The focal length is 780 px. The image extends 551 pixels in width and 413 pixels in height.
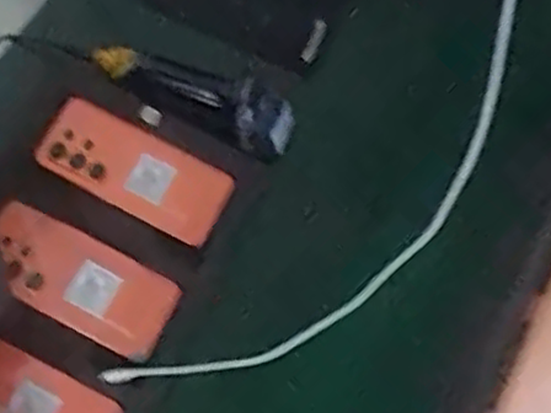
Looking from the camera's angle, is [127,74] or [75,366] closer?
[75,366]

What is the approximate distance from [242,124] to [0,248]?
0.787 ft

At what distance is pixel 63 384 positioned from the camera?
0.607 meters

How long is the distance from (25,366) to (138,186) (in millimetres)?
186

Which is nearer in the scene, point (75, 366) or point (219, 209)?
point (75, 366)

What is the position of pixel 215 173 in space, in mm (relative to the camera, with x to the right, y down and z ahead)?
(-54, -29, 700)

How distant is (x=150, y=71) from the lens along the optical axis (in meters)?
0.708

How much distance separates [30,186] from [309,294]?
0.258 m

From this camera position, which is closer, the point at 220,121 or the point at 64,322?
the point at 64,322

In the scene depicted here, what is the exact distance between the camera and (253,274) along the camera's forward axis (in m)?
0.672

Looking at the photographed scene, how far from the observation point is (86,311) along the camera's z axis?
25.02 inches

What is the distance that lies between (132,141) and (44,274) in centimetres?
14.5

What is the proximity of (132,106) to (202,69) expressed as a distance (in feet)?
0.240

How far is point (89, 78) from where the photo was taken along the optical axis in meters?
0.710

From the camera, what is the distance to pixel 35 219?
649mm

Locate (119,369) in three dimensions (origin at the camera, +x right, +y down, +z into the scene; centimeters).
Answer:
(-12.1, 12.7, 59.5)

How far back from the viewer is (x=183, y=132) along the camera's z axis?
704mm

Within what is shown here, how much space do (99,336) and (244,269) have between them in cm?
13.7

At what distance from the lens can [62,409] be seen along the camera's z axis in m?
0.603

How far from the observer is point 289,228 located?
2.265 feet

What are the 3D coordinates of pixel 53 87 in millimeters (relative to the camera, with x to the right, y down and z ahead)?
(-205, -111, 707)
